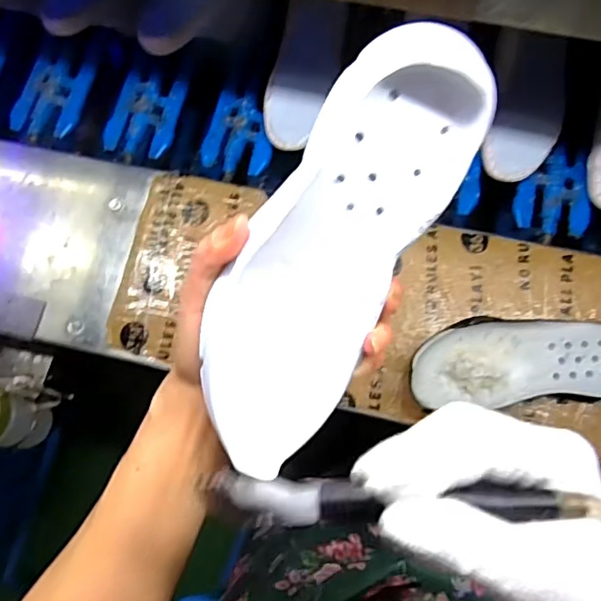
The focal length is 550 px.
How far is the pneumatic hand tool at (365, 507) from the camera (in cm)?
23.0
